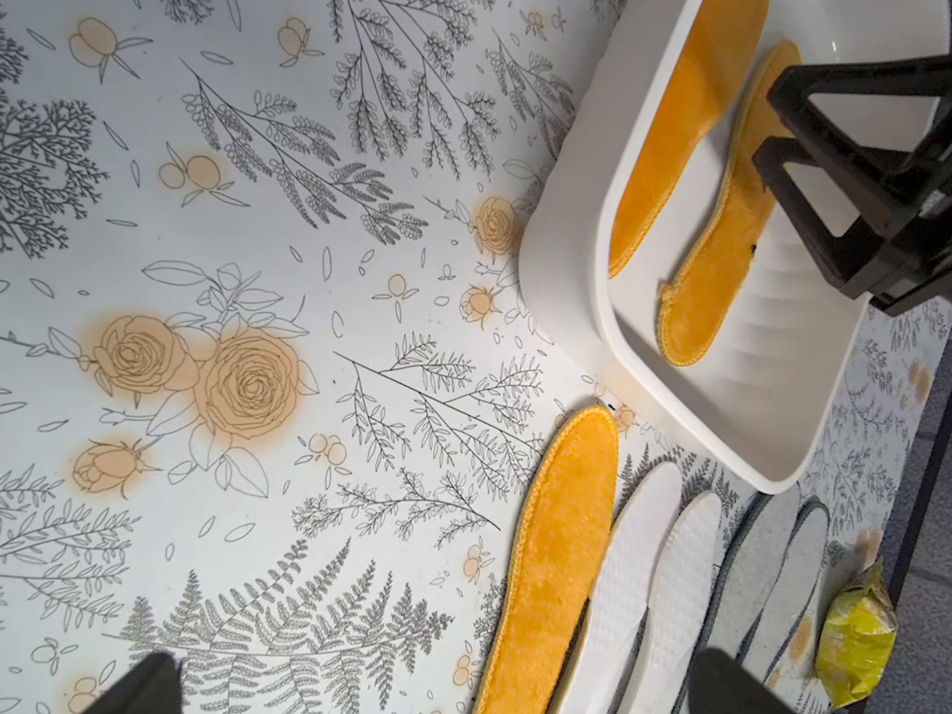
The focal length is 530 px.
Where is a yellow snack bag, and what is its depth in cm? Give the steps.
Location: (857, 637)
Opposite edges: (834, 706), (881, 566)
Apparent size = sqrt((881 - 834)^2 + (706 - 566)^2) = 148 px
True size: about 14.6 cm
Distance from the camera = focal length * true size / apparent size = 530 * 14.6 / 148 = 52.3 cm
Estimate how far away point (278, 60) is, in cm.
20.3
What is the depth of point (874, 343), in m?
0.543
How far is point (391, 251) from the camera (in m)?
0.238
